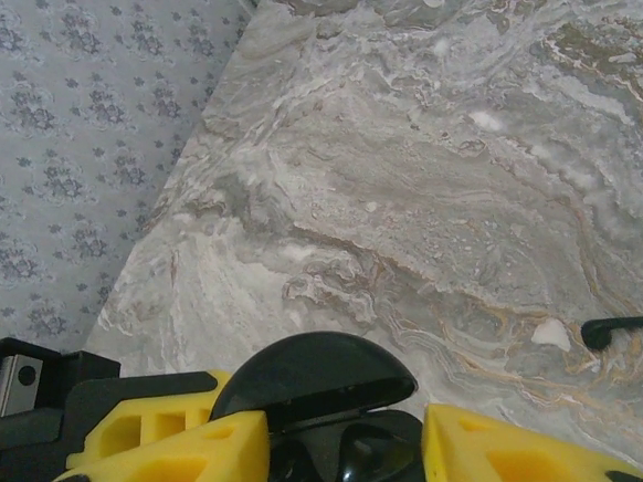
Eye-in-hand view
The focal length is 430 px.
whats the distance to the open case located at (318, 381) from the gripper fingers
about 14 millimeters
